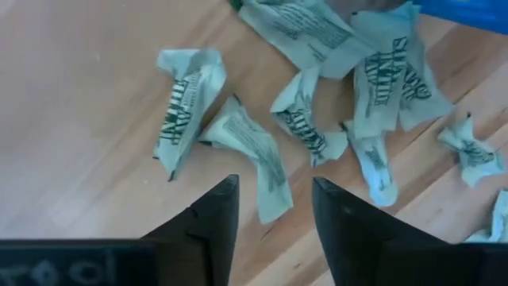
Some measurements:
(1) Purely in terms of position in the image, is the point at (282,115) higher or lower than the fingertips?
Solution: Higher
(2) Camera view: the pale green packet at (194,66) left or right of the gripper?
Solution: Left
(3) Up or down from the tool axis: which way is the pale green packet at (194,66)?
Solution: Up
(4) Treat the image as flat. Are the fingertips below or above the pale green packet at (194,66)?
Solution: Below
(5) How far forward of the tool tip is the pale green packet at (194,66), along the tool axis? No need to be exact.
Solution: 0.01 meters
